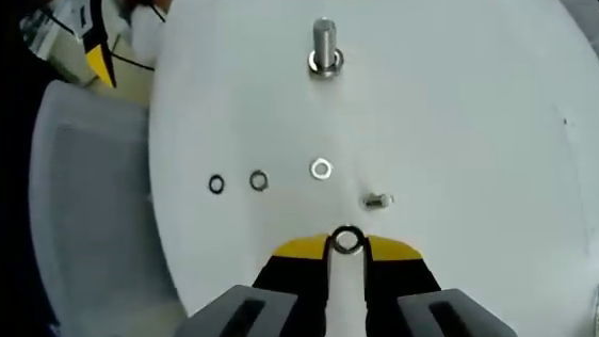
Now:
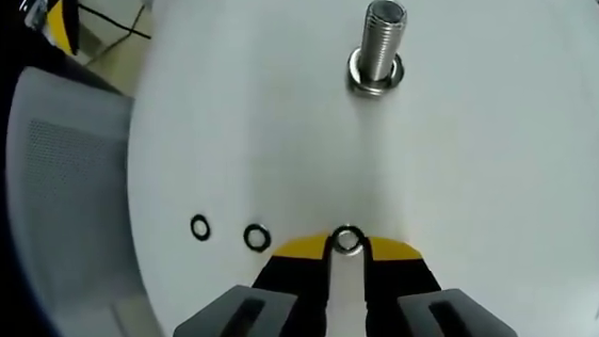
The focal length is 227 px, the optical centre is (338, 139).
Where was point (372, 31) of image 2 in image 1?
[318, 37]
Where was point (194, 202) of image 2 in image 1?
[213, 171]
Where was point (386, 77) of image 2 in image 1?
[332, 64]
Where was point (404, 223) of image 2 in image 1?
[362, 155]
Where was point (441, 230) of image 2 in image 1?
[391, 158]
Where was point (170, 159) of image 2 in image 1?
[189, 146]
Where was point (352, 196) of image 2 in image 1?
[323, 142]
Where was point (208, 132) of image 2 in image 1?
[218, 121]
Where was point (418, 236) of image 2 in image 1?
[374, 163]
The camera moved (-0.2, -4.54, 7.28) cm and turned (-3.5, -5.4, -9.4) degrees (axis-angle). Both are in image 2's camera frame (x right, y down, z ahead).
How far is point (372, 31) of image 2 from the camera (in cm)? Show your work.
Match in image 1: (318, 37)
Lens distortion: too large to triangulate
Depth ~ 9.6 cm
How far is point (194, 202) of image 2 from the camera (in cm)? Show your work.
Match in image 1: (213, 171)
Lens distortion: too large to triangulate
Depth ~ 13.6 cm
